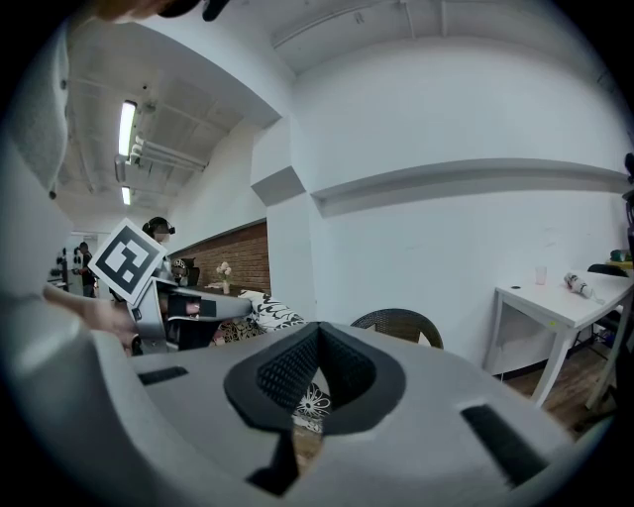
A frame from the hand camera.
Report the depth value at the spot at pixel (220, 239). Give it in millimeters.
Approximately 1922 millimeters
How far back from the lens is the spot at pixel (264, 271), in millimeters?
Approximately 1451 millimeters
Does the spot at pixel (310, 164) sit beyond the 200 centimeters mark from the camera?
No
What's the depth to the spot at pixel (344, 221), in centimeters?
Approximately 104.5 centimeters
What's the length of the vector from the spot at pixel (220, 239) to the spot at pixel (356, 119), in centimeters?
Approximately 212.7 centimeters
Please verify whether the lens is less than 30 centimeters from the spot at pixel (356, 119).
No
